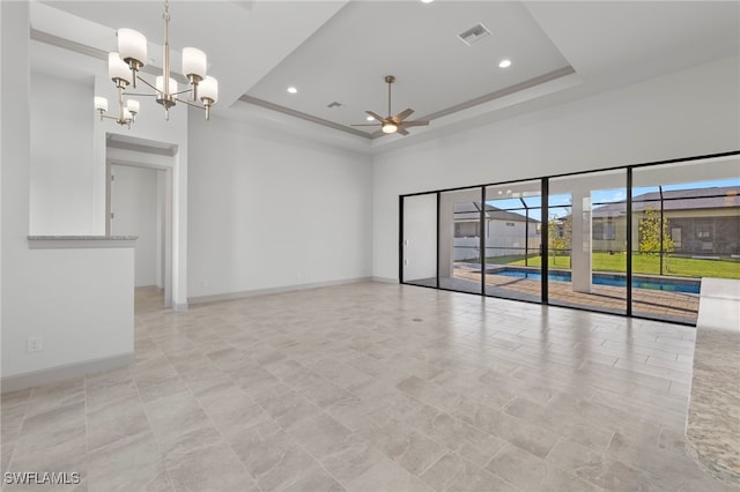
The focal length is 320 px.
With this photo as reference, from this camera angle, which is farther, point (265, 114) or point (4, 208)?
point (265, 114)

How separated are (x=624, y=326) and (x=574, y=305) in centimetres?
128

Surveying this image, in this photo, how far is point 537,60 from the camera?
4.65m

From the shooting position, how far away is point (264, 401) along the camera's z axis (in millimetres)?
2516

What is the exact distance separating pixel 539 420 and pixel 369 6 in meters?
4.30

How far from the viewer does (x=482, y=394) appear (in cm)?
262

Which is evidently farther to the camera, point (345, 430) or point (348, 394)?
point (348, 394)

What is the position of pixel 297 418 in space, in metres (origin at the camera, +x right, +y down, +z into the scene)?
(-0.52, 1.25, 2.29)

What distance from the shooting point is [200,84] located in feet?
9.60

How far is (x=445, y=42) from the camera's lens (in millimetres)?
4203

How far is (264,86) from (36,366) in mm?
4835

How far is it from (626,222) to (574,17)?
11.0 feet

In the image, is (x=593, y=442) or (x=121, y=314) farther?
(x=121, y=314)

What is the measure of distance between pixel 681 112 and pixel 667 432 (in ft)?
15.2

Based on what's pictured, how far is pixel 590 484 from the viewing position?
5.54 ft

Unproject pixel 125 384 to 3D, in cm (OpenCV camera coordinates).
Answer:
(-216, 122, 279)

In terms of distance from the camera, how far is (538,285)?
26.7 feet

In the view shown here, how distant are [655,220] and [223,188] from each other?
7.82 metres

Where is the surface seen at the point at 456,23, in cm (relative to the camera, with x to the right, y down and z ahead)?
(104, -269, 383)

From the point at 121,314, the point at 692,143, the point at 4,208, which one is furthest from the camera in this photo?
the point at 692,143

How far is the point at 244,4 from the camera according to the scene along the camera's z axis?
10.8 ft

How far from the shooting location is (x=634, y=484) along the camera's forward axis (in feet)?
5.54

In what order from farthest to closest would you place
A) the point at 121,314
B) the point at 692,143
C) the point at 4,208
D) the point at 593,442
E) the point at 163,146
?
1. the point at 163,146
2. the point at 692,143
3. the point at 121,314
4. the point at 4,208
5. the point at 593,442
